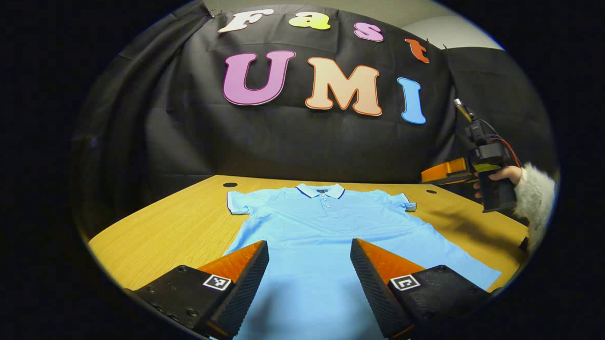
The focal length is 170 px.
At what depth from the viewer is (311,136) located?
64.7 centimetres

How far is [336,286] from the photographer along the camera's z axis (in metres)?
0.15

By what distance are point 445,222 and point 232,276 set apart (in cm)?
45.6

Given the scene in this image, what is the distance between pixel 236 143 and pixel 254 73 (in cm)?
35.7

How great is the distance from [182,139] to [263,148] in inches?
15.82

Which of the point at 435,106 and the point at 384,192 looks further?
the point at 435,106

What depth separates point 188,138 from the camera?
0.61 metres

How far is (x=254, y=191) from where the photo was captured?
1.712ft

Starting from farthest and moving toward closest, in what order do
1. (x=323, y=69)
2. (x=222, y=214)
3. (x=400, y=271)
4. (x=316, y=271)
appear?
(x=323, y=69), (x=222, y=214), (x=316, y=271), (x=400, y=271)

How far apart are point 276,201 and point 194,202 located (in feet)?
0.76

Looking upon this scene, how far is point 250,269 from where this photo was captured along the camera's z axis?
3.54 inches

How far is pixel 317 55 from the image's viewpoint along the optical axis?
56.6 cm

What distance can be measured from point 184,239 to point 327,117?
0.64 metres

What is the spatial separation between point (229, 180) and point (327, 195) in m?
0.39

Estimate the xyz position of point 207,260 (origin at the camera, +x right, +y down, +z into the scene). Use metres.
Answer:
(-0.140, 0.146, 0.175)

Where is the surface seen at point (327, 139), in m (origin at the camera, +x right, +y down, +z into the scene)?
(0.100, -0.142, 0.649)

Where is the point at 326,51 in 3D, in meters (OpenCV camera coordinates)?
(0.097, -0.612, 0.562)

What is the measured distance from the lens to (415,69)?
560 millimetres

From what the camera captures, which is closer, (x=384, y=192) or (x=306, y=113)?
(x=384, y=192)

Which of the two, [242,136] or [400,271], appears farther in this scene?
[242,136]

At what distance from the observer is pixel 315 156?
664mm

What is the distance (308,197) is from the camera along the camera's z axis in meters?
0.48

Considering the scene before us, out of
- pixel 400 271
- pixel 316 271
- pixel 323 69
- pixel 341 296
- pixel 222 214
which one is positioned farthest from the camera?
pixel 323 69
